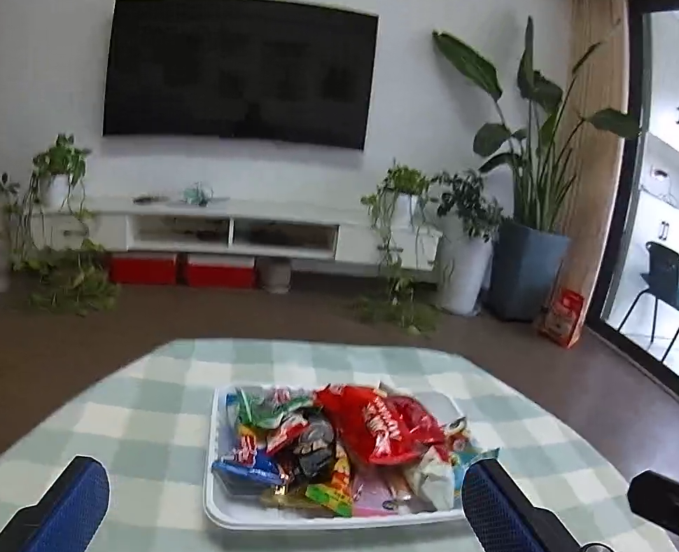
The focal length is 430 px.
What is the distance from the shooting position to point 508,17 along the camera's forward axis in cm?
217.3

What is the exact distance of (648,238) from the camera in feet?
7.763

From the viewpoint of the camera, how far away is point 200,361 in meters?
0.532

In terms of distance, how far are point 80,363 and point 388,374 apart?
1203mm

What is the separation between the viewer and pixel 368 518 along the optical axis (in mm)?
297

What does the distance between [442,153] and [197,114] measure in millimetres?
1315

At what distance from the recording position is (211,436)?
14.04 inches

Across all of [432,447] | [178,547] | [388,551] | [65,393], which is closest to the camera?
[178,547]

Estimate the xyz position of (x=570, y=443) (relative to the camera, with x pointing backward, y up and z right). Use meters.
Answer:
(-0.478, -0.203, 0.310)

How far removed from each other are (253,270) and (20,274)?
1.317 meters

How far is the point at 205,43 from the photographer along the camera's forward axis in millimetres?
1844

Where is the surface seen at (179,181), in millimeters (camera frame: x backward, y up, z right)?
(-2077, 504, -799)

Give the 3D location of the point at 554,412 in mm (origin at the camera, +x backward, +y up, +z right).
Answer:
(-1477, -494, 850)

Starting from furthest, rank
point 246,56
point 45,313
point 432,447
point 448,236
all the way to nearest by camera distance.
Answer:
1. point 448,236
2. point 246,56
3. point 45,313
4. point 432,447

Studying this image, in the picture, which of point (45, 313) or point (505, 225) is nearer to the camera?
point (45, 313)

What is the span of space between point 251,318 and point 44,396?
0.943m

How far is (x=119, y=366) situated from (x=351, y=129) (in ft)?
5.165

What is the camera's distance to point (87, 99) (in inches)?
70.98

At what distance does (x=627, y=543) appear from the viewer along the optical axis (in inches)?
12.12

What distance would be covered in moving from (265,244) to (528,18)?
2.119 metres

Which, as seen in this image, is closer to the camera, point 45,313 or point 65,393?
point 65,393

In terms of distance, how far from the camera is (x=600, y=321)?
242.3 cm
